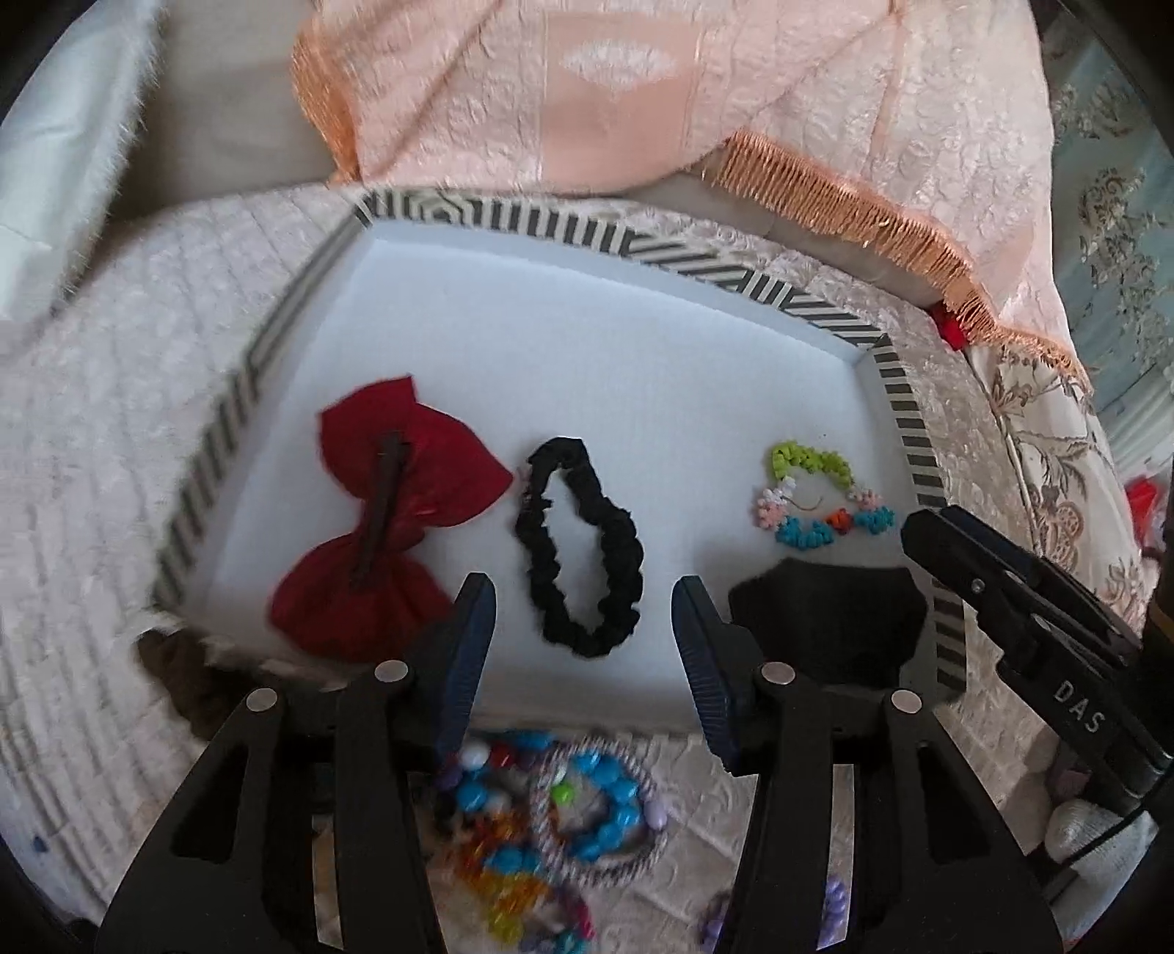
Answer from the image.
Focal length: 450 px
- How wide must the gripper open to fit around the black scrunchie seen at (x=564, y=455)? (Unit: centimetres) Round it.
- 4 centimetres
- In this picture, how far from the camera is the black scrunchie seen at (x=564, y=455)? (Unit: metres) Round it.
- 0.17 metres
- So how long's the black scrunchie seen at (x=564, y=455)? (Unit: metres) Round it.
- 0.08 metres
